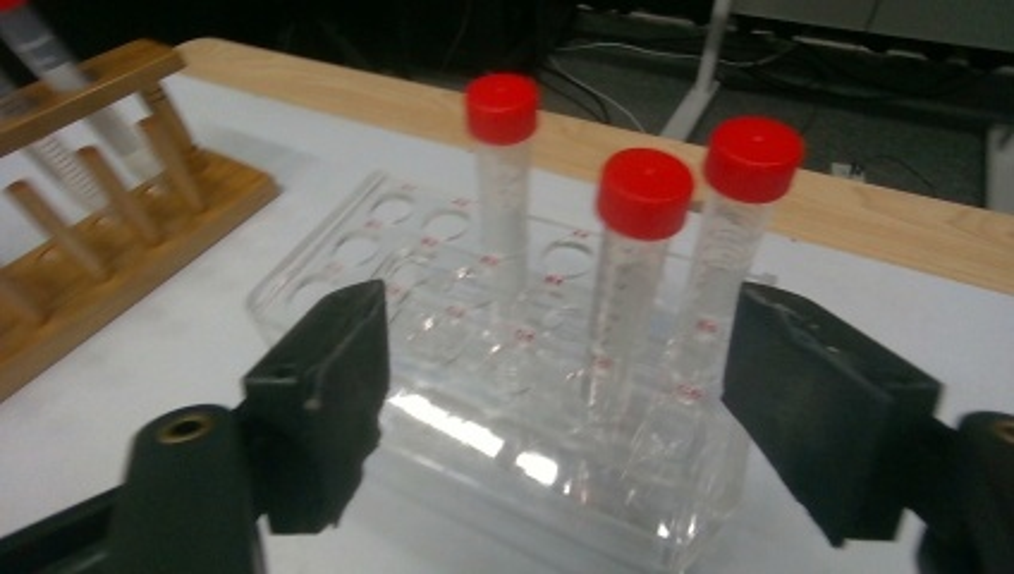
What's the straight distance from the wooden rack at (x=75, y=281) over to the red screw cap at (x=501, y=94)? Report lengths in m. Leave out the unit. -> 0.251
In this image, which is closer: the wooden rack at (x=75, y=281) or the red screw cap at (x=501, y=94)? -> red screw cap
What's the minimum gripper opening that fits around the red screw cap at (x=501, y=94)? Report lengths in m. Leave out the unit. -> 0.018
